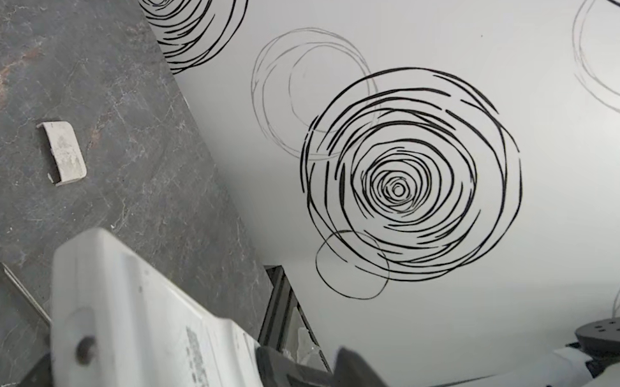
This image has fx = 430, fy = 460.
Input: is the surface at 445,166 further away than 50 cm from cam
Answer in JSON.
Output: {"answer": true}
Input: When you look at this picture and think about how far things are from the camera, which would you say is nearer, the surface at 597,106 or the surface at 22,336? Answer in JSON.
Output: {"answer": "surface at 22,336"}
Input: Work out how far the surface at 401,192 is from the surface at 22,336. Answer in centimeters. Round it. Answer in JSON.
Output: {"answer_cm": 57}
